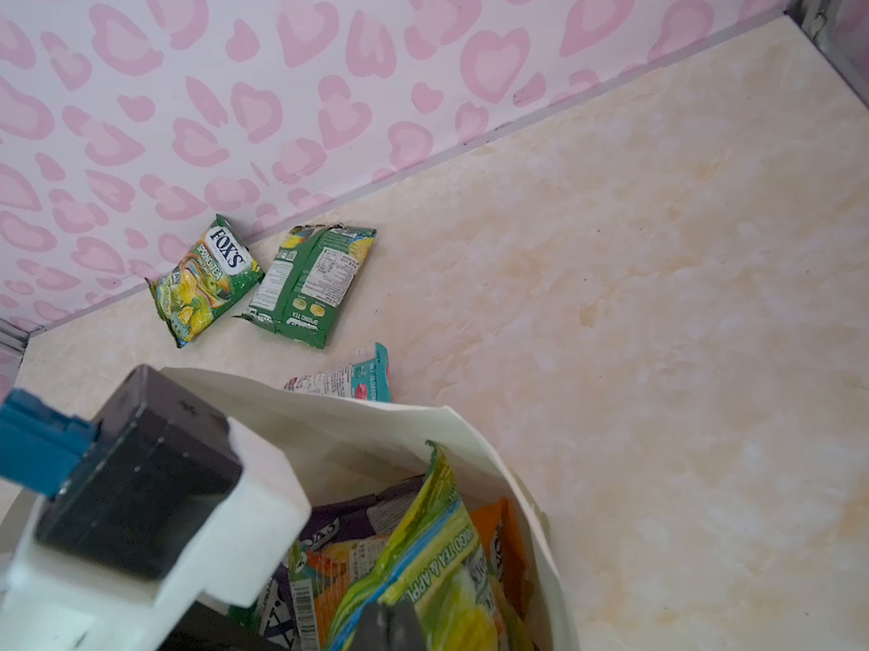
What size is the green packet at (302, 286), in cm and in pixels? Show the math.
Physical size ≈ 13.5 cm
Edge pixels: (280, 334), (332, 225)
Size in the image = sqrt((332 - 280)^2 + (334 - 225)^2) = 121 px
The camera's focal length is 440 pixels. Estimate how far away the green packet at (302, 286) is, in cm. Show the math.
Distance = focal length * physical size / size in the image = 440 * 13.5 / 121 = 49.1 cm
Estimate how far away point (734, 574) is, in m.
0.276
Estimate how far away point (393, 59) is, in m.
0.461
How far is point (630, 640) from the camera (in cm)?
28.4
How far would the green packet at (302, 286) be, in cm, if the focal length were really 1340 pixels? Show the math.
Distance = focal length * physical size / size in the image = 1340 * 13.5 / 121 = 149.5 cm
